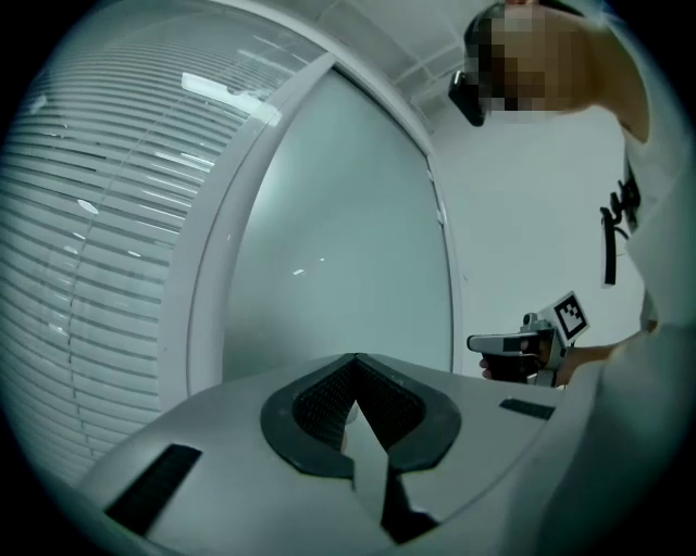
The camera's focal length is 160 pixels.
How do pixel <317, 173> and pixel <411, 138> compare, which is closer to the camera?
pixel <317, 173>
How much distance separates the camera from pixel <470, 256>? A rough figure will do.
approximately 37in
Is pixel <388, 172> more remote from the camera than pixel <353, 203>? Reply YES or NO.
YES
